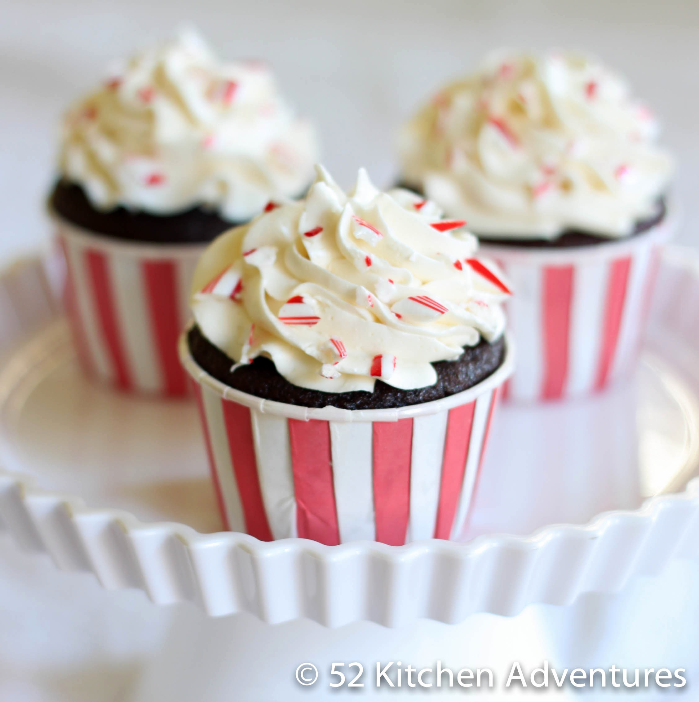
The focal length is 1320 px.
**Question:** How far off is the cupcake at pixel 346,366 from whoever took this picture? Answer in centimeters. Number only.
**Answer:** 24.6

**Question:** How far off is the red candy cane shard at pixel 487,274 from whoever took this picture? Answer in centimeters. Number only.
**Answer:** 26.4

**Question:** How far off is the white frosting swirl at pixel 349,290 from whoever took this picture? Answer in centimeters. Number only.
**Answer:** 25.0

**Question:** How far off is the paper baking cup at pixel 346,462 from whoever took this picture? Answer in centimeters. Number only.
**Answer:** 25.5

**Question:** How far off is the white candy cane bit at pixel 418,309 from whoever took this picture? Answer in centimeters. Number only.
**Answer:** 24.7

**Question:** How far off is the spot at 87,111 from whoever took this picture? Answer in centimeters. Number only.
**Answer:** 33.2

